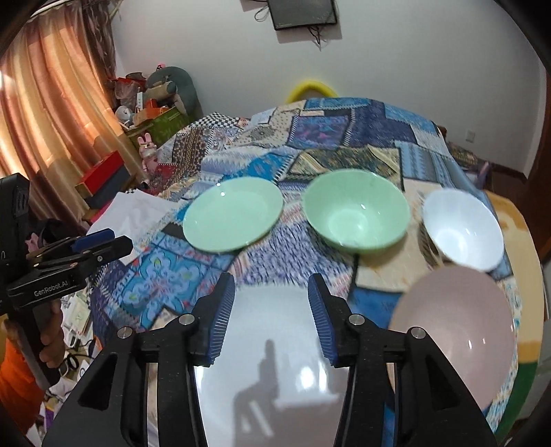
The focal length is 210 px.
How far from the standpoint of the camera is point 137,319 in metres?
0.25

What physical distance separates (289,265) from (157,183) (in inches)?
34.26

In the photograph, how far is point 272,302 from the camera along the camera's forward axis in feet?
0.69

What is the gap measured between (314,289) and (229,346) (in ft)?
0.48

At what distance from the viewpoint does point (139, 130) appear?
4.062 feet

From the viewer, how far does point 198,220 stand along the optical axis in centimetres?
37.5

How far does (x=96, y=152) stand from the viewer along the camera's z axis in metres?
1.16

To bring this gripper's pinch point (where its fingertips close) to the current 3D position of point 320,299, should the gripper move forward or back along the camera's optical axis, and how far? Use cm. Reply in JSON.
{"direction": "back", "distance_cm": 3.5}

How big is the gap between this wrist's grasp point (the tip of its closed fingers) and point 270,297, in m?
0.09

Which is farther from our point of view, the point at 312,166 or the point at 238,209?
the point at 312,166

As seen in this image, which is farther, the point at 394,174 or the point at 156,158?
the point at 156,158

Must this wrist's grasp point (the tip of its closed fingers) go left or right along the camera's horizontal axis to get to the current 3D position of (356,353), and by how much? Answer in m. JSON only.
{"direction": "right", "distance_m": 0.029}

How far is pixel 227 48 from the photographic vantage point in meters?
1.08

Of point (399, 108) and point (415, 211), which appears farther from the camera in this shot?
point (399, 108)

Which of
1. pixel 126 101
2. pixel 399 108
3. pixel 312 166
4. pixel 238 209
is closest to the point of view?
pixel 238 209

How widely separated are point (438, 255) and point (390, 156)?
11.99 inches

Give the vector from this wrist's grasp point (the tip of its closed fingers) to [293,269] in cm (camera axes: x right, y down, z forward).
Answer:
(2.7, 1.1, 11.6)

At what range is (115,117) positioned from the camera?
3.983ft

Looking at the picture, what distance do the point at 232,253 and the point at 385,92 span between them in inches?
56.68

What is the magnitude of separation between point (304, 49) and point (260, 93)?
0.47 m

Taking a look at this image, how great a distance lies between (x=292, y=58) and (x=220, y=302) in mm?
1514

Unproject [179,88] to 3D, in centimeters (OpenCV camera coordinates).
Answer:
(-68.3, -106.7, 125.4)

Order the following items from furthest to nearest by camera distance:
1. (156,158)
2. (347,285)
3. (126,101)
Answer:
(126,101)
(156,158)
(347,285)

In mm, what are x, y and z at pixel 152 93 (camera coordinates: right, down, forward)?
(-925, -1070, 1248)

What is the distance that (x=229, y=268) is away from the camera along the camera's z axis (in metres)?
0.29

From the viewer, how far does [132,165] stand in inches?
54.69

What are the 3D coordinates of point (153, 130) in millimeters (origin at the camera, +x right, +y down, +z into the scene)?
(-824, -697, 1234)
